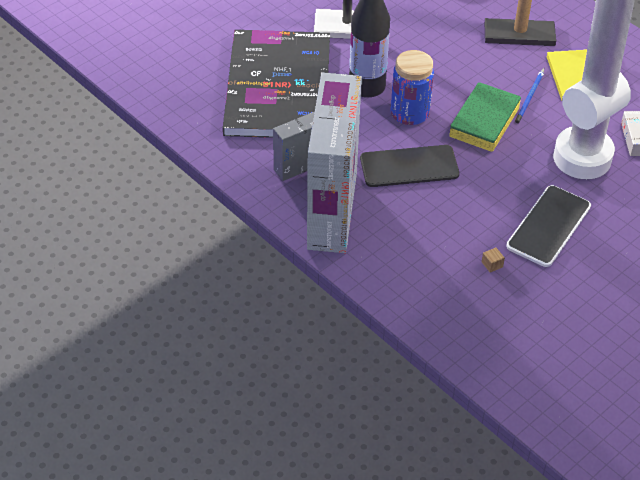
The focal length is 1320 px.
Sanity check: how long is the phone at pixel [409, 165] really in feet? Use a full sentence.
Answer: At its longest, the phone at pixel [409, 165] measures roughly 0.5 feet.
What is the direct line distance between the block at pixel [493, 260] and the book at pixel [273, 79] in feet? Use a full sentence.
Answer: The distance separating the block at pixel [493, 260] and the book at pixel [273, 79] is roughly 1.6 feet.
